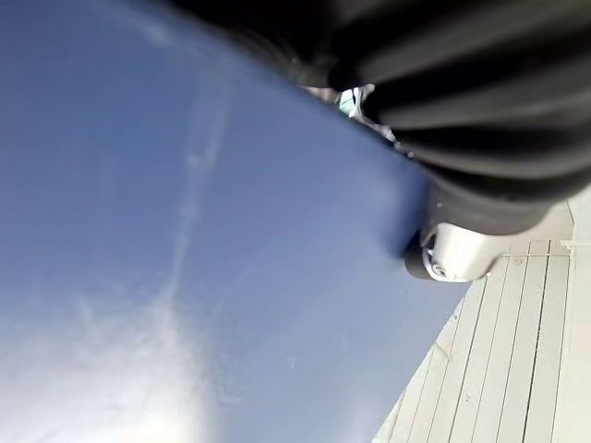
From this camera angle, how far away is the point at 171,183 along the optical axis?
6.7 cm

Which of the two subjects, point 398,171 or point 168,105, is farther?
point 398,171

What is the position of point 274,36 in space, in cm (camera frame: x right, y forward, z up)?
(-0.5, 5.2, 3.6)

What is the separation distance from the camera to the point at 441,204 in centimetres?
11.3

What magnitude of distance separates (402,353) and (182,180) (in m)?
0.135

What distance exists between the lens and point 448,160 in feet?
0.292

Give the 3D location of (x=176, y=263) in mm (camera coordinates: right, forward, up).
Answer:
(-33, 73, -9)

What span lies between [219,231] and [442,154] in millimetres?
72

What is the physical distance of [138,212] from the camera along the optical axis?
6.7 cm

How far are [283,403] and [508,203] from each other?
10.8cm

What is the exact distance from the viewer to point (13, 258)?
5.5 cm

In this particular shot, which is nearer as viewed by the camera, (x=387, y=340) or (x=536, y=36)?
(x=536, y=36)

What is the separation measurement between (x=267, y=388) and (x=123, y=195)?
0.274 feet

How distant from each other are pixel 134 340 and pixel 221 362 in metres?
0.028

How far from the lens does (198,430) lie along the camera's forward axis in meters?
0.095

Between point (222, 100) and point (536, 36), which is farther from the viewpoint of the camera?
point (222, 100)

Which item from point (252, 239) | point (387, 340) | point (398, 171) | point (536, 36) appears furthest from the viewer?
point (387, 340)

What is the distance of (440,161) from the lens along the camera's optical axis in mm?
93

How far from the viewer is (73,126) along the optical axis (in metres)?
0.057

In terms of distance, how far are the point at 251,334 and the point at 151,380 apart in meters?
0.030

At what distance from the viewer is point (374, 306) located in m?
0.128

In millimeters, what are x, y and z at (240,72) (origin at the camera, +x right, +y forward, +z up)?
(-14, 60, 34)

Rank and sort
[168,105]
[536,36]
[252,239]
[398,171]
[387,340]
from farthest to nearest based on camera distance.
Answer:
[387,340] > [398,171] > [252,239] > [168,105] > [536,36]
